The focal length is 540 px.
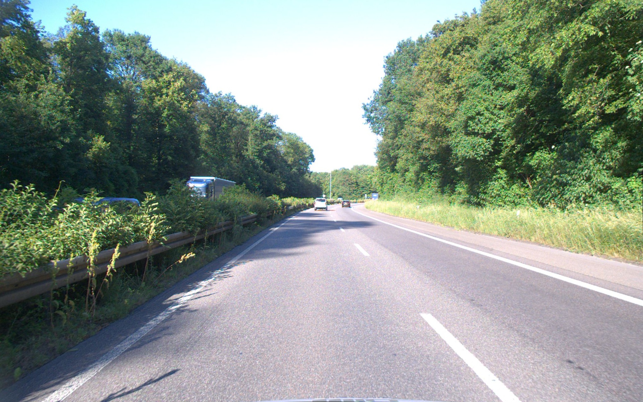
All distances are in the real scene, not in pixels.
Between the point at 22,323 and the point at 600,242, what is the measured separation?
49.4 feet

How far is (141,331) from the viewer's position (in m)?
6.29

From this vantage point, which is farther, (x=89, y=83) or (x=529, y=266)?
(x=89, y=83)

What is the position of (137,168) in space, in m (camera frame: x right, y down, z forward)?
(-23.90, -3.58, 68.43)

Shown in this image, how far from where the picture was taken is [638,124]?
21889 millimetres

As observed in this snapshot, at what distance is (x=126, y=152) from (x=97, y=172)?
56.0 feet

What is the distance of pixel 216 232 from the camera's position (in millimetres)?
15441

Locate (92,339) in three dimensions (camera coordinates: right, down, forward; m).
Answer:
(-2.57, 1.49, 5.94)

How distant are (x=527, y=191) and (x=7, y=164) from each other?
112 feet

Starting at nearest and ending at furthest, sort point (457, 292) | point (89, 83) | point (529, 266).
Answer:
point (457, 292) < point (529, 266) < point (89, 83)

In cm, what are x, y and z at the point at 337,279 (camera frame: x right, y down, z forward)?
(21, 154, 1060)

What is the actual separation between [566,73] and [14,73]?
51187 mm

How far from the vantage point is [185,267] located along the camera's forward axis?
1157cm

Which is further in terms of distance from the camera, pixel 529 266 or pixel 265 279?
pixel 529 266

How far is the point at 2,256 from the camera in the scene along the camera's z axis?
4.97 meters

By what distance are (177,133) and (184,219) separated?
58.2 metres

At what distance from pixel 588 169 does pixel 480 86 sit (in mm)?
10489

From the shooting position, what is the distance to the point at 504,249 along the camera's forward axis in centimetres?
1773

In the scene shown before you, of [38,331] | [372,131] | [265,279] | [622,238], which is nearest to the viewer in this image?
[38,331]

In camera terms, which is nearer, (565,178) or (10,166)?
(565,178)

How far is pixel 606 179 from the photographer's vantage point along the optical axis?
73.3 ft

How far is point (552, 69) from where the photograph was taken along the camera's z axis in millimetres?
22282

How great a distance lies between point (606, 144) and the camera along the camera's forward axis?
22.7m
